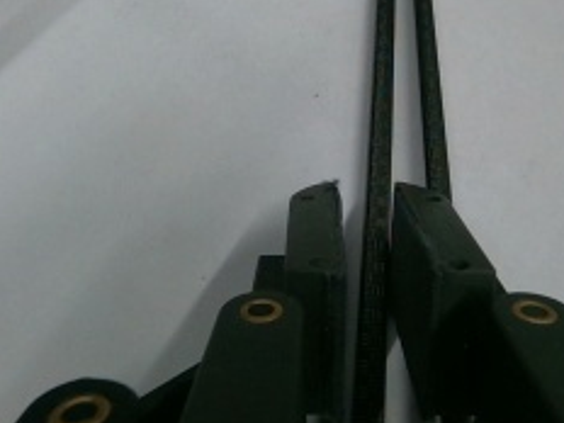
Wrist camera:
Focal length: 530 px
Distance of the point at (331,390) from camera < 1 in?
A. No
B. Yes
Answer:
A
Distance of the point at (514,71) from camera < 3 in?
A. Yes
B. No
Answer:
B
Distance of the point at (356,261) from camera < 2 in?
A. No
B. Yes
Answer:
A
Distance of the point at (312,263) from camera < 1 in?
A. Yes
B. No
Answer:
B
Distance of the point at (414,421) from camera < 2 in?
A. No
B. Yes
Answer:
A
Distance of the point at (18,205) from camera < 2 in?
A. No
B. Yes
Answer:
A
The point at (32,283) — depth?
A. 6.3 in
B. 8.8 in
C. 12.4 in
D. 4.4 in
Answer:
D
